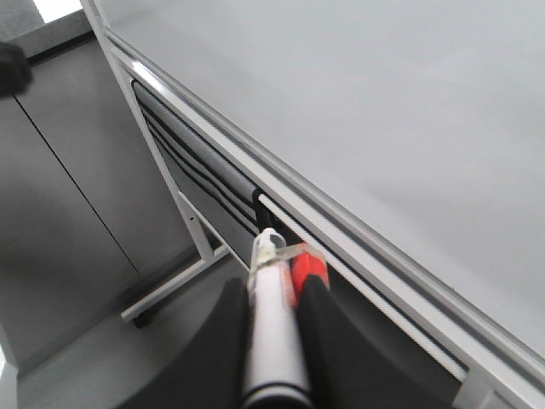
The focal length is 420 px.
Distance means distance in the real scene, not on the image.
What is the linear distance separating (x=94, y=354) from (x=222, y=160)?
34.06 inches

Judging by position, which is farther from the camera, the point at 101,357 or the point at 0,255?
the point at 101,357

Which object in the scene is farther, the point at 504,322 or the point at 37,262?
the point at 37,262

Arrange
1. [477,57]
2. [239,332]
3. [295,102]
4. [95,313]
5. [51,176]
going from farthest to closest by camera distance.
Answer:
[95,313], [51,176], [295,102], [477,57], [239,332]

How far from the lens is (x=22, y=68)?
21.7cm

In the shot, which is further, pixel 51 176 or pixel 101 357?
pixel 101 357

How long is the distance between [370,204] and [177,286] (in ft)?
3.268

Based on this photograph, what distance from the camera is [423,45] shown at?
199 mm

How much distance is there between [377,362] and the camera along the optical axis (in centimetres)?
7.3

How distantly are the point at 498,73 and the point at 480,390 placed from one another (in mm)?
254

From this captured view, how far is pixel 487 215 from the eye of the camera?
0.731 feet

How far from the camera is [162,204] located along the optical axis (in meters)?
1.041

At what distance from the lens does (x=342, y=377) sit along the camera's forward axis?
0.068 meters

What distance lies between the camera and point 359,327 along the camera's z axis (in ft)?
1.669

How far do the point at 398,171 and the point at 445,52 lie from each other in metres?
0.088

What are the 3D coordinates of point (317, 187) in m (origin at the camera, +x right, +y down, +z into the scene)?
(0.037, -0.007, 0.368)

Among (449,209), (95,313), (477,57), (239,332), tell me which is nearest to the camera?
(239,332)

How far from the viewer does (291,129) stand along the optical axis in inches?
13.82

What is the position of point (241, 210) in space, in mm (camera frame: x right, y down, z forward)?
(-50, 21, 600)

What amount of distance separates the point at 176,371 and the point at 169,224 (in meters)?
1.057

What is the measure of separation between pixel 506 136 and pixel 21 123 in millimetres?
810

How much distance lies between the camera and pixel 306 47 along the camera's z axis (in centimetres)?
27.4

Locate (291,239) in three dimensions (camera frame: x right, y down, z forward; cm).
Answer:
(2.1, 5.8, 54.2)
